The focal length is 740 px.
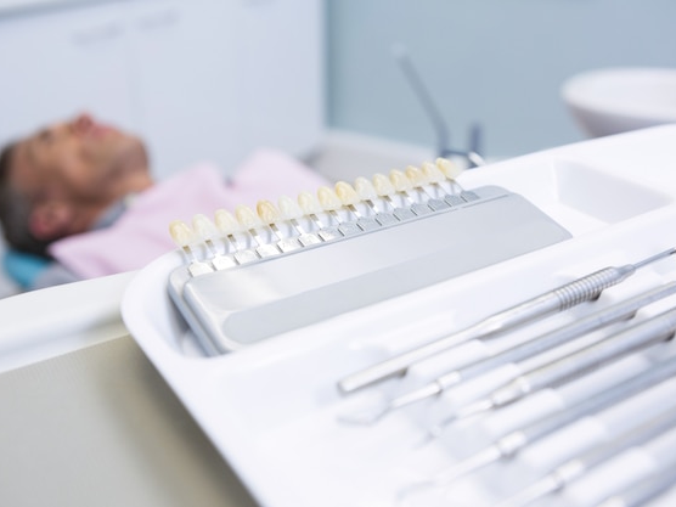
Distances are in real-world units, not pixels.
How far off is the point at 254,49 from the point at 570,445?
214 centimetres

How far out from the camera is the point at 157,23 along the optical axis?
6.53 feet

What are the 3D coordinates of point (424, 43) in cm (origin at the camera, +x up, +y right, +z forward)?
(63, 26, 221)

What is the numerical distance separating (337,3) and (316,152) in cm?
51

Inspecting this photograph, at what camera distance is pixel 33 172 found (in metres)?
1.45

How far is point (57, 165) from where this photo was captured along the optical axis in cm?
145

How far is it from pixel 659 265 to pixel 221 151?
198 cm

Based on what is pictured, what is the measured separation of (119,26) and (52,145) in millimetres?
577

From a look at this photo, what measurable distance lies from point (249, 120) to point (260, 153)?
0.92 metres

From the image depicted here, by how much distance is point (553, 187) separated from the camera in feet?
1.71

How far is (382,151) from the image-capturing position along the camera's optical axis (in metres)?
2.42

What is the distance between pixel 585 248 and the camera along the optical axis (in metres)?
0.40

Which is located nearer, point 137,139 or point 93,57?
point 137,139

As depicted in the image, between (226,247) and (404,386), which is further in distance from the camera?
(226,247)

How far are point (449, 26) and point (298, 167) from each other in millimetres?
927

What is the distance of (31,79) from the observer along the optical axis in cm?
175

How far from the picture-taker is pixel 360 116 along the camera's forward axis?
2.49 metres

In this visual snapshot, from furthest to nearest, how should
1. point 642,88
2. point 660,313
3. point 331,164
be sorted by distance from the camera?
1. point 331,164
2. point 642,88
3. point 660,313

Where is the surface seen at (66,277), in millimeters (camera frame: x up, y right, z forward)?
(-39, -433, 1174)

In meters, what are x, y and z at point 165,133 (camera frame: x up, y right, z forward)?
(0.34, -0.49, 2.11)

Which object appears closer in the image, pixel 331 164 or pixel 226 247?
pixel 226 247

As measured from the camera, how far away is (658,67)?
5.90 feet

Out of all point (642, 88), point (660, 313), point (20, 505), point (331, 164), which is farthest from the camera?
point (331, 164)
